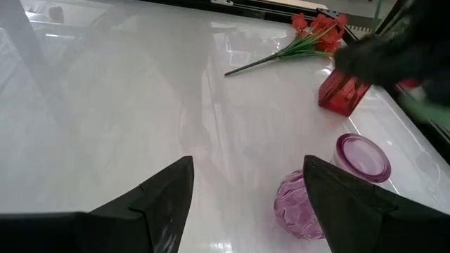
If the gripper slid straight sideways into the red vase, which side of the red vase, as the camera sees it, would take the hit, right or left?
left
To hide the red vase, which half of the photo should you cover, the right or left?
right
